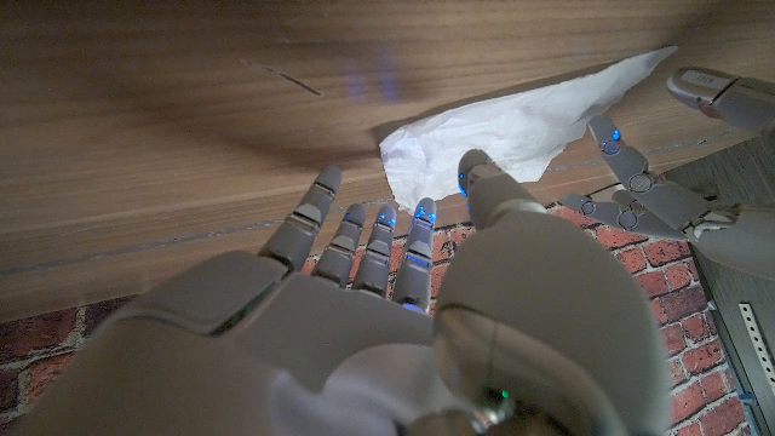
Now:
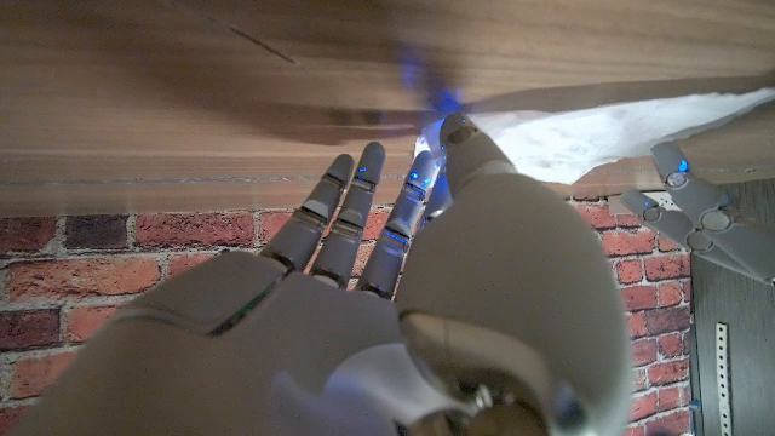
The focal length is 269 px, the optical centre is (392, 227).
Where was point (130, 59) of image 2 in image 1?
[207, 111]
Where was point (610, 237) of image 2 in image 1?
[604, 232]
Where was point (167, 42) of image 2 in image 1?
[236, 93]
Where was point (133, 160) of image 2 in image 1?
[176, 215]
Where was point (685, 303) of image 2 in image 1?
[696, 282]
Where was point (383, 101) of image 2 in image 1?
[381, 118]
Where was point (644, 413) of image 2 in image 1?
[694, 407]
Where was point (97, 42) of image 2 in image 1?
[190, 101]
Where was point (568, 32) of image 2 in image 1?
[502, 40]
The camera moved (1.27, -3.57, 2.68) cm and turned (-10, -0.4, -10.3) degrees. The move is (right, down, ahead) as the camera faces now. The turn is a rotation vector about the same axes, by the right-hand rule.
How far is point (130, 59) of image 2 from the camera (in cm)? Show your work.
In image 1: (207, 111)
Lens distortion: small, but non-square pixels can throw off triangulation
Depth by eye ≈ 9.0 cm
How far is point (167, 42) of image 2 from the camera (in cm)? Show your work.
In image 1: (236, 93)
Lens distortion: small, but non-square pixels can throw off triangulation
Depth by eye ≈ 8.4 cm
